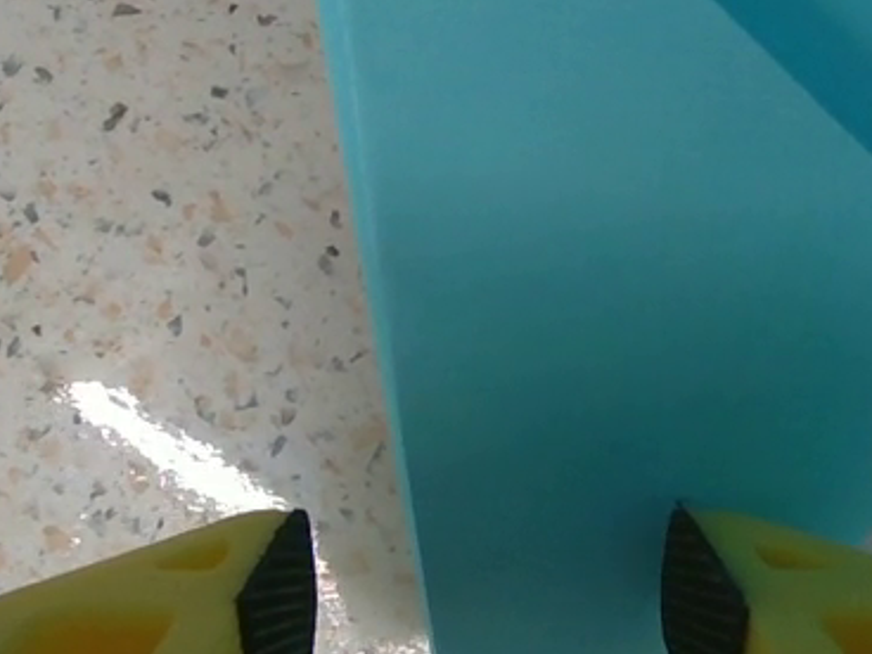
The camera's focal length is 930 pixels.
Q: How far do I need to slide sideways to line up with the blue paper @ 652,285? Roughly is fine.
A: Something like 0.02 m to the right.
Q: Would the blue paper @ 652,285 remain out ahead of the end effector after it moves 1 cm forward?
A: Yes.
